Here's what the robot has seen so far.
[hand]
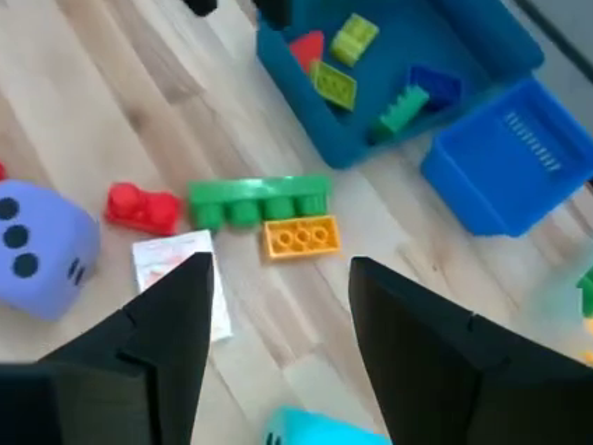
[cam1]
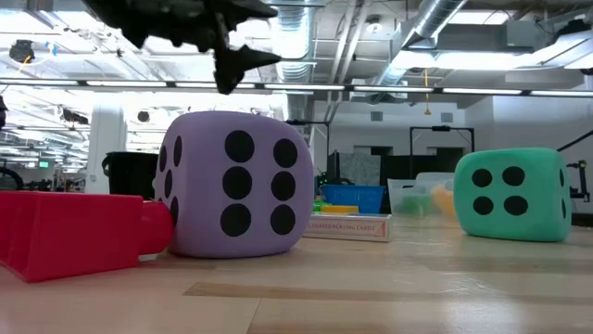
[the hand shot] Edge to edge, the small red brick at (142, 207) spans 36 mm.
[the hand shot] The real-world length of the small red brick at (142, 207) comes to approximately 60 mm.
